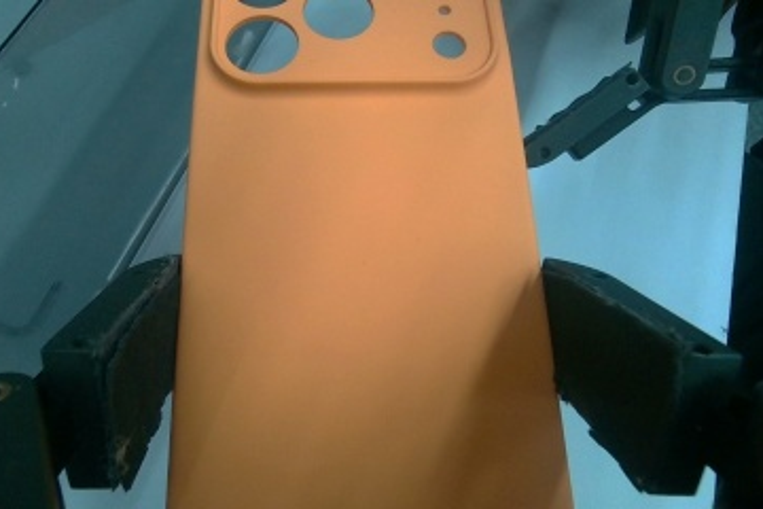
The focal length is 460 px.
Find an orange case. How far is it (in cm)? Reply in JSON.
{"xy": [365, 397], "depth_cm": 8.0}
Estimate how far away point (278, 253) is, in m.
0.088
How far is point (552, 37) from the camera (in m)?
0.222
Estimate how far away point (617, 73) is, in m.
0.124
